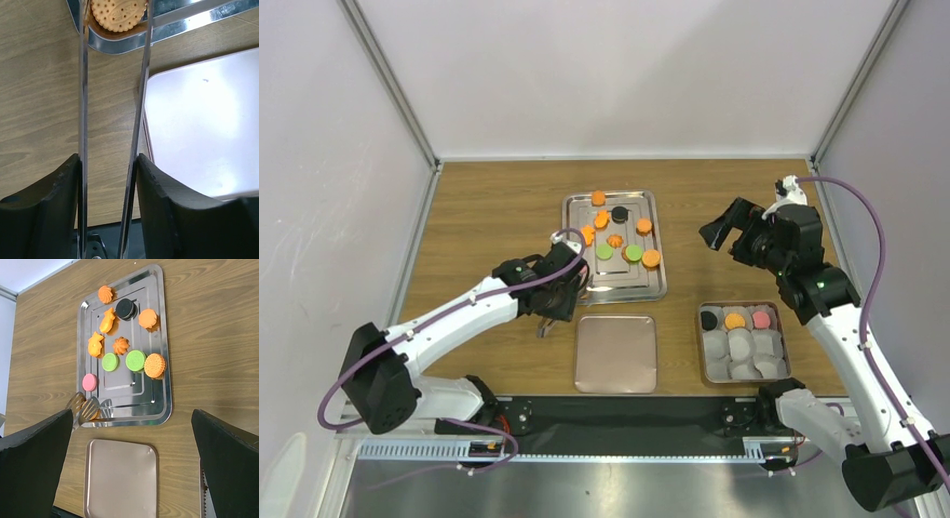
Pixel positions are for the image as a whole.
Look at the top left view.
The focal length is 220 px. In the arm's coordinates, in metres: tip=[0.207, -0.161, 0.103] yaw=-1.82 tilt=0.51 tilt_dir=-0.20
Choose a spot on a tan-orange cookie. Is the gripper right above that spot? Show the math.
Tan-orange cookie: at (118, 13)
Spot straight below the gripper: (111, 116)
Gap right in the picture ≈ 0.008 m
Gap up in the picture ≈ 0.099 m
Picture right, in the arm's axes = (cos(yaw), sin(yaw)) = (cos(-1.82), sin(-1.82)) = (-0.247, -0.969)
Picture up, in the arm's axes = (-sin(yaw), cos(yaw)) = (0.969, -0.247)
Move = gap right * picture right + gap up * picture up = 0.008 * (-0.247, -0.969) + 0.099 * (0.969, -0.247) = (0.094, -0.032) m
Goal = tip + move = (0.207, -0.161) + (0.094, -0.032) = (0.301, -0.193) m
Distance to move = sqrt(0.094^2 + (-0.032)^2) = 0.099 m
Lined up (within 0.02 m)? 0.099 >= 0.02, so no
